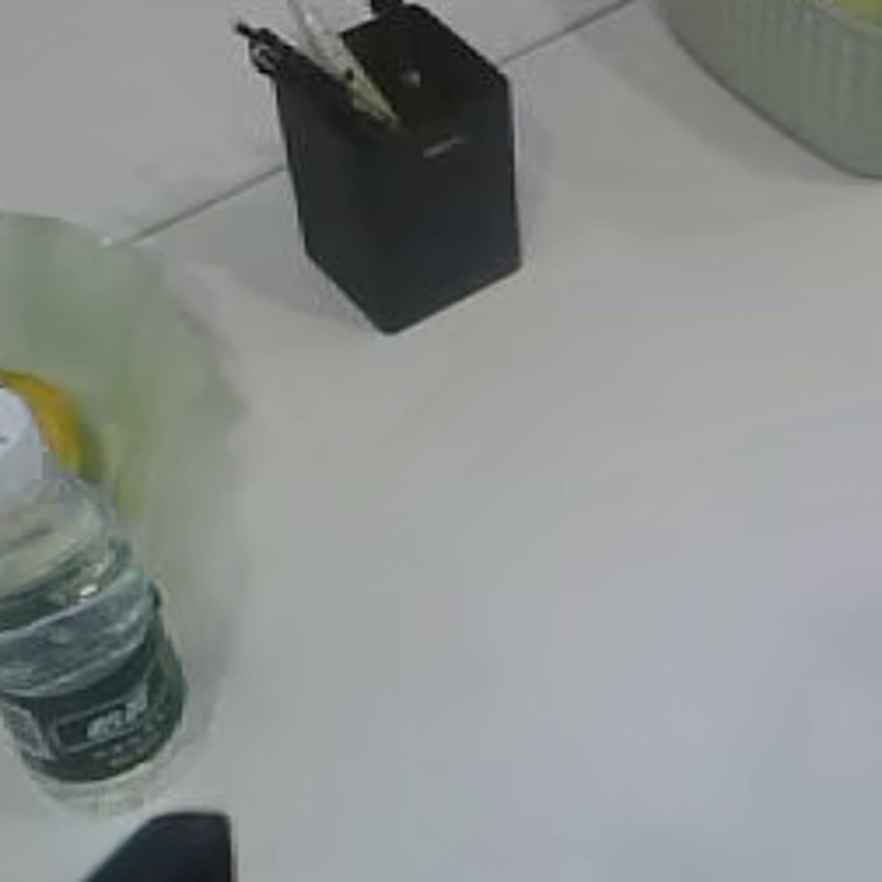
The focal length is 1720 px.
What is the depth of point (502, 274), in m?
0.76
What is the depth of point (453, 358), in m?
0.74
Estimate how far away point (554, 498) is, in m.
0.68
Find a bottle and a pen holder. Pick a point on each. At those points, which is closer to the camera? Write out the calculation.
Bottle: at (54, 603), depth: about 51.2 cm
Pen holder: at (404, 204), depth: about 69.9 cm
Comparison: 51.2 < 69.9
Answer: bottle
